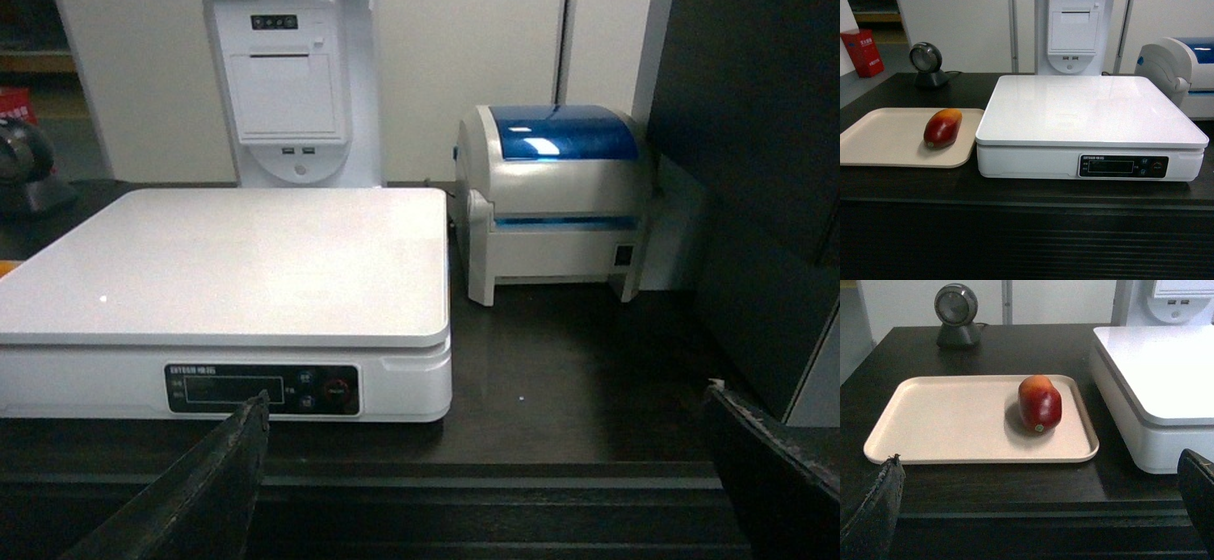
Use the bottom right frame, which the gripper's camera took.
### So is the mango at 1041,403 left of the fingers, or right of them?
right

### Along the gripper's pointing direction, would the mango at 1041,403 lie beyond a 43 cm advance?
No

